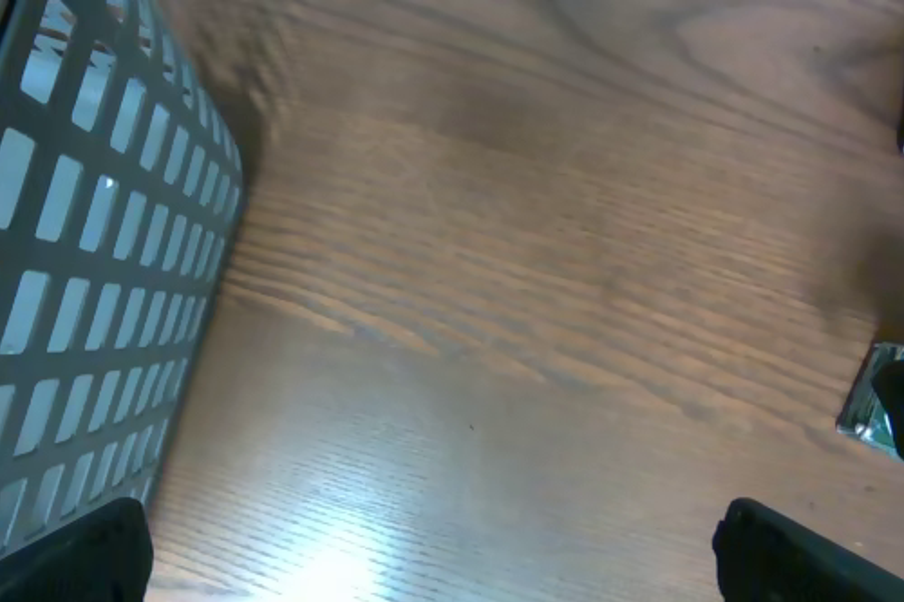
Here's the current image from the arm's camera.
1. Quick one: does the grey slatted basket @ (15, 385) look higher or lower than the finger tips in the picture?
In the picture, the grey slatted basket @ (15, 385) appears higher than the finger tips.
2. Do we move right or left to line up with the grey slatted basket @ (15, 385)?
Left, as far as I can tell.
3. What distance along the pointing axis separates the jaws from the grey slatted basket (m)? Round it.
That'd be 0.09 m.
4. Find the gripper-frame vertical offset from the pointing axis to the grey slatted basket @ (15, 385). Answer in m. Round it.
Move the gripper 0.03 m down.
